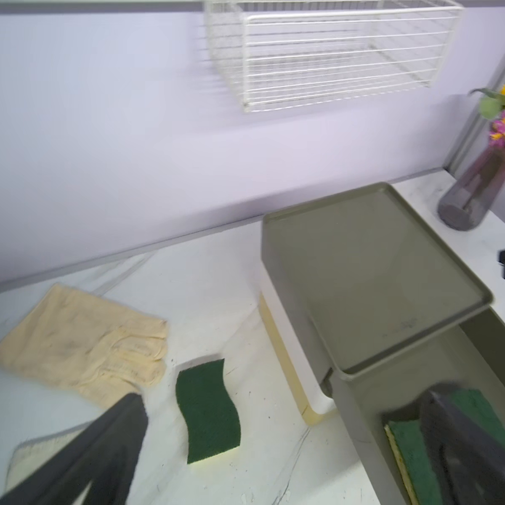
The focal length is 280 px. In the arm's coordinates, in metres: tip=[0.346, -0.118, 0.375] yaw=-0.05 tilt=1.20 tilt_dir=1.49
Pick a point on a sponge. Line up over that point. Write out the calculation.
Sponge: at (202, 397)
Going straight down, the gripper lands at: (264, 490)
Error right in the picture ≈ -0.093 m
Error up in the picture ≈ 0.094 m
Picture right, in the arm's axes = (cos(yaw), sin(yaw)) = (cos(-0.05), sin(-0.05)) = (0.999, -0.050)
Picture up, in the arm's axes = (-sin(yaw), cos(yaw)) = (0.050, 0.999)
Move = error right * picture right + error up * picture up = -0.093 * (0.999, -0.050) + 0.094 * (0.050, 0.999) = (-0.088, 0.099) m
Goal = tip + move = (0.346, -0.118) + (-0.088, 0.099) = (0.258, -0.019) m
Distance to move = sqrt((-0.088)^2 + 0.099^2) = 0.132 m
Lined up before moving (within 0.02 m)? 0.132 >= 0.02, so no
